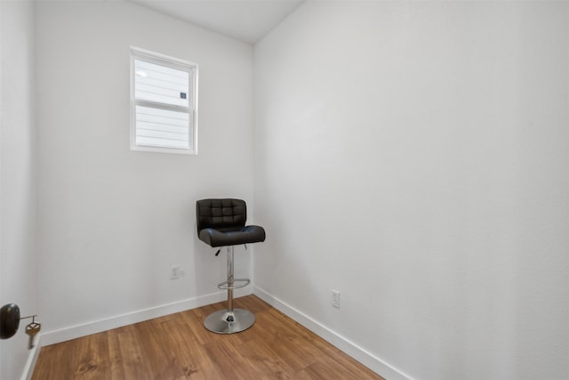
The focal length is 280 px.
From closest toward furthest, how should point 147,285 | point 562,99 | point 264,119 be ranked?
point 562,99 < point 147,285 < point 264,119

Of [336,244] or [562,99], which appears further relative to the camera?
[336,244]

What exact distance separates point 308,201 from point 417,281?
103 centimetres

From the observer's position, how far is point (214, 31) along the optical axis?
2775 millimetres

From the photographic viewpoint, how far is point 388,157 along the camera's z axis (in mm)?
1688

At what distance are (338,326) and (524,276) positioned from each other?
1.25 m

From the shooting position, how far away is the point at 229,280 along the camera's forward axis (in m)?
2.41

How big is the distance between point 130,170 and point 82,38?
1.06 metres

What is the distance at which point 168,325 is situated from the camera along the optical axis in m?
2.34

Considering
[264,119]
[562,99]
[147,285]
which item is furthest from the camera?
[264,119]

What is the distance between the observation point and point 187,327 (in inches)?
91.0

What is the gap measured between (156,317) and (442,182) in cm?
252

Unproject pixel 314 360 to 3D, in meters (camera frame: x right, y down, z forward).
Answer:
(0.20, 1.16, 1.88)

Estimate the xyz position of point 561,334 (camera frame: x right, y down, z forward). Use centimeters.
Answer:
(109, 57, 108)

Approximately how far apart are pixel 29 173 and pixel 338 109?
2.11 m

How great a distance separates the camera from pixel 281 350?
6.55 feet

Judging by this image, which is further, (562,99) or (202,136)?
(202,136)

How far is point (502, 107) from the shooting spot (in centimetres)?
122

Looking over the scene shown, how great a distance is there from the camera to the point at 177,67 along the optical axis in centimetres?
265

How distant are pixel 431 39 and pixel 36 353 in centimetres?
314

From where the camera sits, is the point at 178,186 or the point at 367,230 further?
the point at 178,186

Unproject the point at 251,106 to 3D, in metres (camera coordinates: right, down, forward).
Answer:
(-0.37, -0.92, 3.04)

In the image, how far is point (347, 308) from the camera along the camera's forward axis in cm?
197
